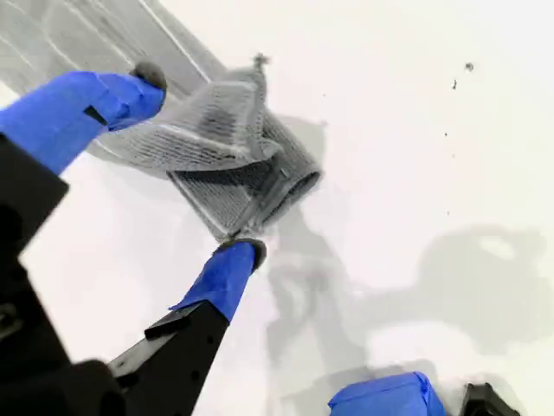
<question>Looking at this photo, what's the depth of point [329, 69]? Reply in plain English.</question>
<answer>From the lens, point [329, 69] is about 19.9 cm away.</answer>
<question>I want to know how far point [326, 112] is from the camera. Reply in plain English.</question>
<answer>From the lens, point [326, 112] is about 20.0 cm away.</answer>
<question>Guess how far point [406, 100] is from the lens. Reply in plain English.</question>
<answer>From the viewpoint of this photo, point [406, 100] is 18.8 cm away.</answer>
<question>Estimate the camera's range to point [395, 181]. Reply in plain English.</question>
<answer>In this image, the depth of point [395, 181] is roughly 18.9 cm.</answer>
